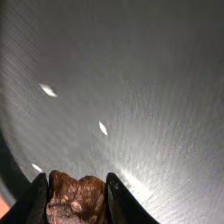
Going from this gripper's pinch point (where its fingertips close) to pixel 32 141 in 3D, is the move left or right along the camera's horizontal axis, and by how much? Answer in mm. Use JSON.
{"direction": "left", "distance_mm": 45}

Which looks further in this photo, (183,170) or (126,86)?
(183,170)

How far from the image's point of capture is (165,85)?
0.14 meters

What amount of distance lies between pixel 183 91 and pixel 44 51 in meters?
0.10

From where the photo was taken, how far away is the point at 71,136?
15.1 centimetres

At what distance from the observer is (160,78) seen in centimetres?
14.3

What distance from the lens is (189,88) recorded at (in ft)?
0.49

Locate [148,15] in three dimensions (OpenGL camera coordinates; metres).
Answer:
(0.021, 0.058, -0.126)

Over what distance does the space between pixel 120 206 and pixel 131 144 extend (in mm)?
97

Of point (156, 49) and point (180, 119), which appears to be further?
point (180, 119)

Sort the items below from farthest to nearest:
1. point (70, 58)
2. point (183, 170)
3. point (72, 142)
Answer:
point (183, 170) → point (72, 142) → point (70, 58)

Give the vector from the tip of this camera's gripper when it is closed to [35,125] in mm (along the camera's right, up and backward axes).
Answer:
(-41, 24, -50)

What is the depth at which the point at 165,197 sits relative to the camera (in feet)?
0.62

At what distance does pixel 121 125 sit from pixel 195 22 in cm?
8.1

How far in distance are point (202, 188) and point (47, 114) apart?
0.15m

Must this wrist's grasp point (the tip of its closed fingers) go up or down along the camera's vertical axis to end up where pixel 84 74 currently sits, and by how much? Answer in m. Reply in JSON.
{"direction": "up", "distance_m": 0.059}

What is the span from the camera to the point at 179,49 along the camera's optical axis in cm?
13.7

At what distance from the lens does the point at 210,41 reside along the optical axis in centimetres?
13.9

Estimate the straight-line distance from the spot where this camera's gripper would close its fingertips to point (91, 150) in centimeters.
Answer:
6.5

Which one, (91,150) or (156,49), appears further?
(91,150)

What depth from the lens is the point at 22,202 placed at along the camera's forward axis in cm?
6.3

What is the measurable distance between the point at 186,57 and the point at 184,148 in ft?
0.23

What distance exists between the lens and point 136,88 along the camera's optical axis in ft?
0.47

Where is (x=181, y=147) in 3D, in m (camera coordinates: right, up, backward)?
(0.053, -0.028, -0.169)

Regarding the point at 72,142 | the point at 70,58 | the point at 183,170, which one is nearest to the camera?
the point at 70,58

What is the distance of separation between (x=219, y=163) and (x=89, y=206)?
13.9 cm

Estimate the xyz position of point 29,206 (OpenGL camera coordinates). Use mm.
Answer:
(-26, -30, -61)
